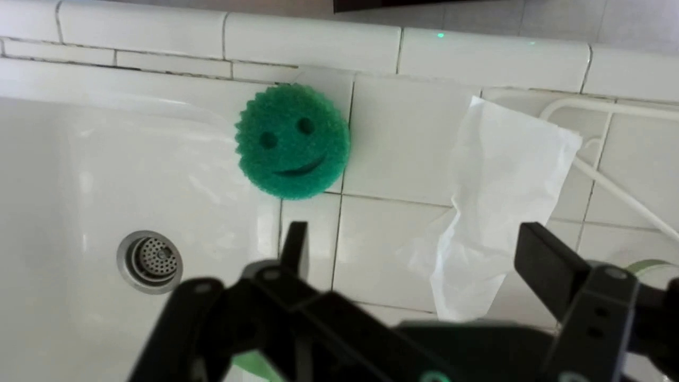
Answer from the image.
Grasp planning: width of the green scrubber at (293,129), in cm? 9.4 cm
